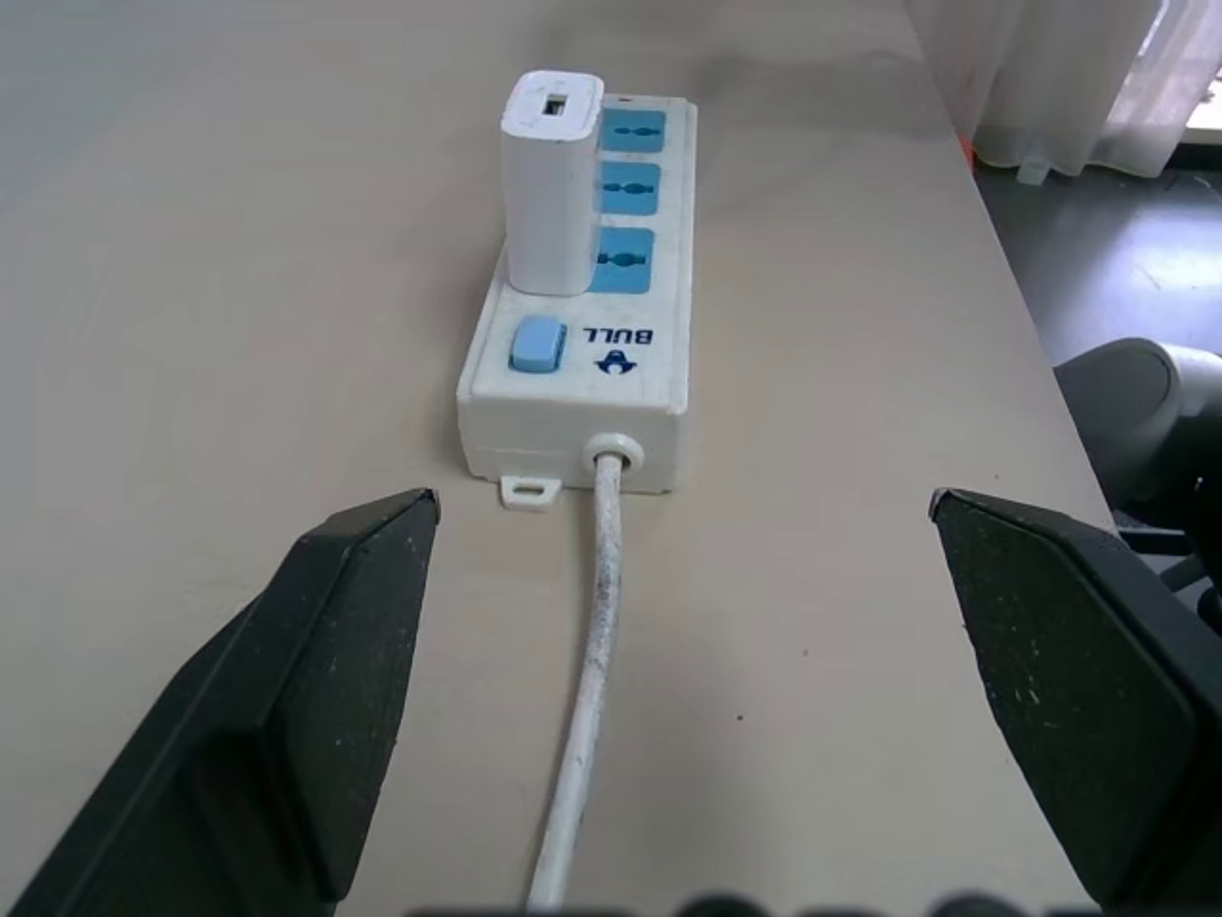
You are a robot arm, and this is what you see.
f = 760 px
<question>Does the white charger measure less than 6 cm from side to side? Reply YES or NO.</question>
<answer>YES</answer>
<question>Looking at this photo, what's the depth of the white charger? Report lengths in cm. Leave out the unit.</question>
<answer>17.8</answer>
